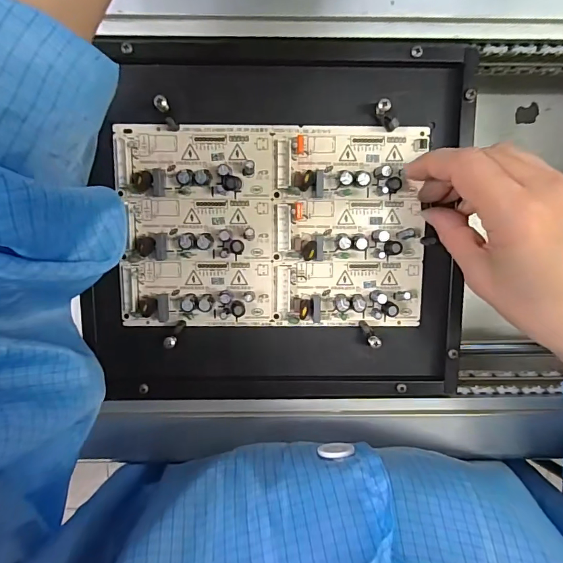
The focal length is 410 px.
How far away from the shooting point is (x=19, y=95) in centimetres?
12.8

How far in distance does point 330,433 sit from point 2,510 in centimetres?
20.4

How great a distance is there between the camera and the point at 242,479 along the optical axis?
0.214 m

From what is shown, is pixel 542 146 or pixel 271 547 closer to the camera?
pixel 271 547

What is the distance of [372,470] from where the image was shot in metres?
0.204

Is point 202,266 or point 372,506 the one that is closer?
point 372,506

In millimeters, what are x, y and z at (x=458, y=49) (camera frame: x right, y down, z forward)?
(112, -147, 260)

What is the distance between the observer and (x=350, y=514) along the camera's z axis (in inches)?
7.35

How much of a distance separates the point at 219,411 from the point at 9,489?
0.147 meters

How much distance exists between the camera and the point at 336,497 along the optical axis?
192 mm

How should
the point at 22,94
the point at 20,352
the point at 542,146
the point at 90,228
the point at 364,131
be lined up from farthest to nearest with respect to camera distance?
the point at 542,146, the point at 364,131, the point at 90,228, the point at 20,352, the point at 22,94

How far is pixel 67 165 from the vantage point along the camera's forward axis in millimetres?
161

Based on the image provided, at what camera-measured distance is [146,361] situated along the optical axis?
0.954 ft

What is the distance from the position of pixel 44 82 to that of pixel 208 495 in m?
0.193

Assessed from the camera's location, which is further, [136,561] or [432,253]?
[432,253]

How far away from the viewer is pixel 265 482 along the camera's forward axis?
0.207 m

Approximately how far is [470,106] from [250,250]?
0.171m

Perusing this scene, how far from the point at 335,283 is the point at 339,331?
37 millimetres

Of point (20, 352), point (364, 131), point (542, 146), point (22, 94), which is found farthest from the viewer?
point (542, 146)

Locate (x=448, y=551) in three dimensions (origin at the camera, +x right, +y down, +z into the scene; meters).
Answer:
(0.072, 0.117, 0.178)

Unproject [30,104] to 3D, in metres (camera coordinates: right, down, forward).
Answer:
(-0.080, -0.056, 0.131)

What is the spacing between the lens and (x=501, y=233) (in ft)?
0.651

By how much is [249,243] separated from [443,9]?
0.625ft
